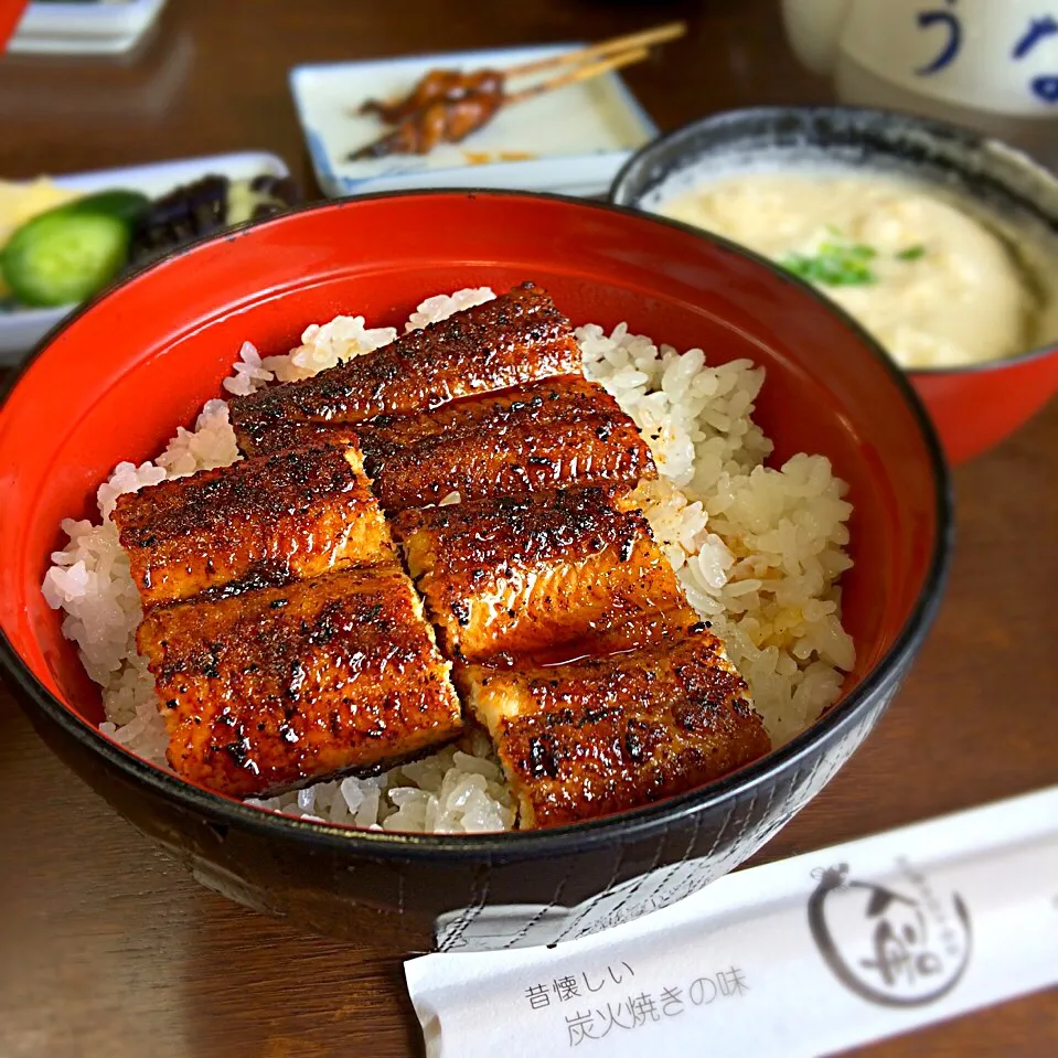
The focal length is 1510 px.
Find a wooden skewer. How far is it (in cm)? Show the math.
Position in the image: (605, 49)
Edges: (505, 75), (686, 27)
Size in pixels = √((686 − 505)² + (75 − 27)²) = 187 px
Real size ≈ 5.6 cm
Depth = focal length × real size ÷ size in pixels = 1510 × 5.6 ÷ 187 = 45.2 cm
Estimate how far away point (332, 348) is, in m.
0.30
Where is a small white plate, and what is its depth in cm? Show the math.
Position in the image: (482, 160)
Edges: (300, 120), (654, 134)
Size in pixels = √((654 − 300)² + (134 − 120)²) = 354 px
Real size ≈ 10.3 cm
Depth = focal length × real size ÷ size in pixels = 1510 × 10.3 ÷ 354 = 43.9 cm
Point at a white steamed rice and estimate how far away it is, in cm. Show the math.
Position in the image: (688, 509)
Edges: (49, 602), (848, 514)
Size in pixels = √((848 − 49)² + (602 − 514)²) = 804 px
Real size ≈ 15.2 cm
Depth = focal length × real size ÷ size in pixels = 1510 × 15.2 ÷ 804 = 28.5 cm
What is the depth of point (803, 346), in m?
0.29
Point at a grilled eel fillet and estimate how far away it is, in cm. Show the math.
Position in the image: (494, 445)
Edges: (269, 441), (640, 438)
Size in pixels = √((640 − 269)² + (441 − 438)²) = 371 px
Real size ≈ 6.9 cm
Depth = focal length × real size ÷ size in pixels = 1510 × 6.9 ÷ 371 = 28.1 cm
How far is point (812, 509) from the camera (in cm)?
28.7
